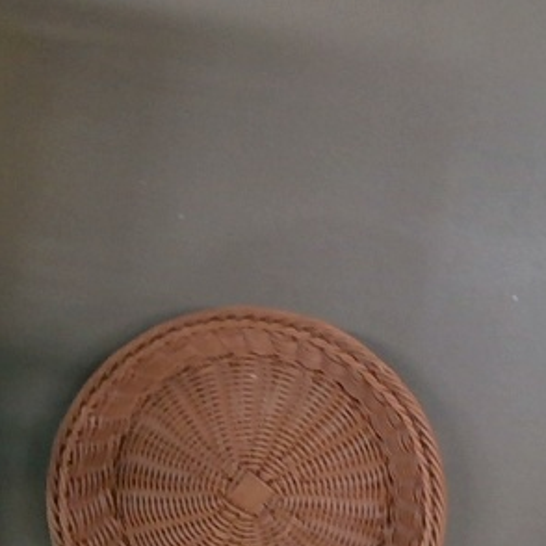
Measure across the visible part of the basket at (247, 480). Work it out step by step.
Physical size ≈ 29.3 cm
Opposite edges: (49, 501), (444, 501)
Size in pixels = 444 − 49 = 395 px
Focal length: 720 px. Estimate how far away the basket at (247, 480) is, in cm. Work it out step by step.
Depth = focal length × physical size / size in pixels = 720 × 29.3 / 395 = 53.4 cm
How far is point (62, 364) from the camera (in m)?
0.569
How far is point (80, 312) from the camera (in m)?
0.565
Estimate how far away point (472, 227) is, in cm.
55.6
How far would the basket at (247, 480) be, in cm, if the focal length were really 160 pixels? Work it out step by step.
Depth = focal length × physical size / size in pixels = 160 × 29.3 / 395 = 11.9 cm
